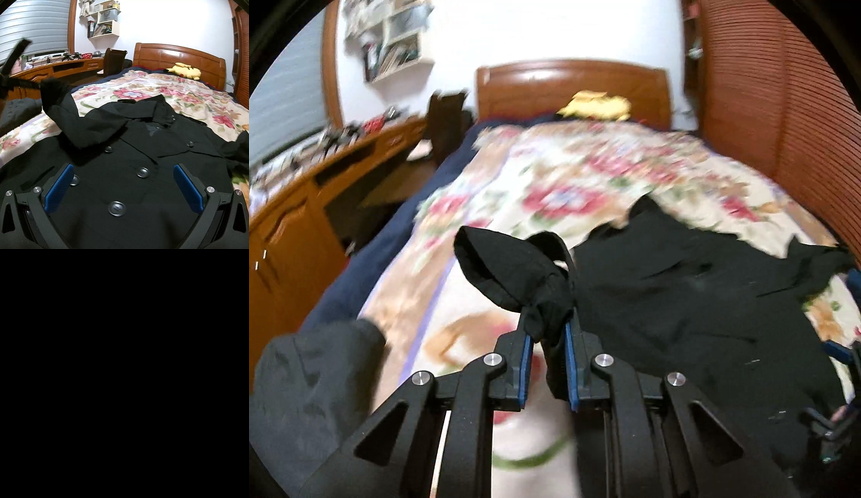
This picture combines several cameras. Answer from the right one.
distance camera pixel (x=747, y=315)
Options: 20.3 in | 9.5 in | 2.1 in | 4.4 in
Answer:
9.5 in
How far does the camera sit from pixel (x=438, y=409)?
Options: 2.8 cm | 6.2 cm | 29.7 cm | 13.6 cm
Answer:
6.2 cm
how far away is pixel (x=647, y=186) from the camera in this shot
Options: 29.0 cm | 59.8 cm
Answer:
59.8 cm
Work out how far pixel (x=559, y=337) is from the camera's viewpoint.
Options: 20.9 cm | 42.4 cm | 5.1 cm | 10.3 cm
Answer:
10.3 cm
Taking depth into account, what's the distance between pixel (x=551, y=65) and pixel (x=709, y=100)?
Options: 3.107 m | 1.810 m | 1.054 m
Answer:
1.054 m
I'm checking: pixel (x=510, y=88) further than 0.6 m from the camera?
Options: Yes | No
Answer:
Yes
